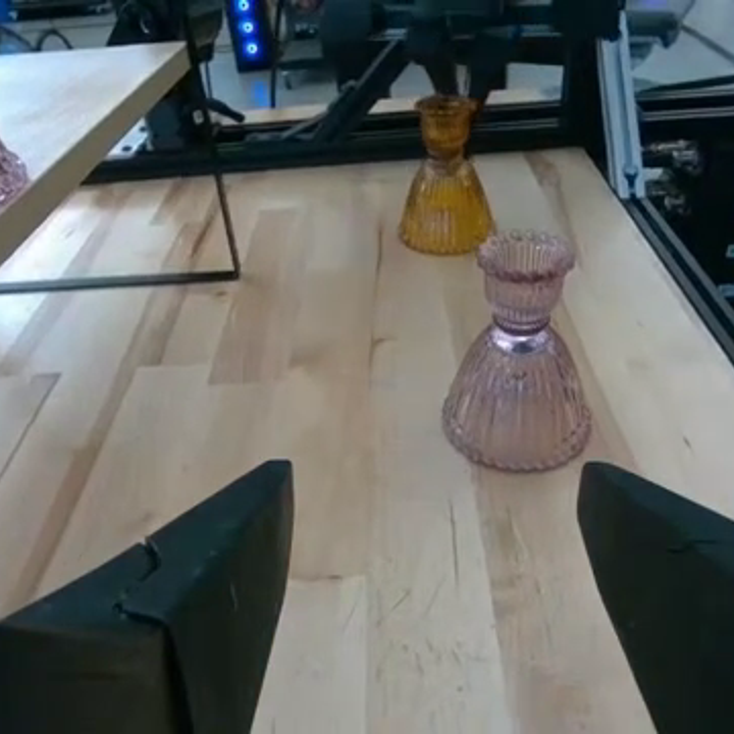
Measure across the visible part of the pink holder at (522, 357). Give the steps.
True span ≈ 10.3 cm
Opposite edges: (516, 231), (516, 472)
Apparent span = 472 - 231 = 241 px
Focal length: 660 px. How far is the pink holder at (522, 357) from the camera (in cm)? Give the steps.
Depth = focal length * true span / apparent span = 660 * 10.3 / 241 = 28.2 cm
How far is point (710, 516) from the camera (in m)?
0.084
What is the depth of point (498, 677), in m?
0.221
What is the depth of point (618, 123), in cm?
51.0
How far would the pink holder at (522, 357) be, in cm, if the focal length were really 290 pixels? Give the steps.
Depth = focal length * true span / apparent span = 290 * 10.3 / 241 = 12.4 cm
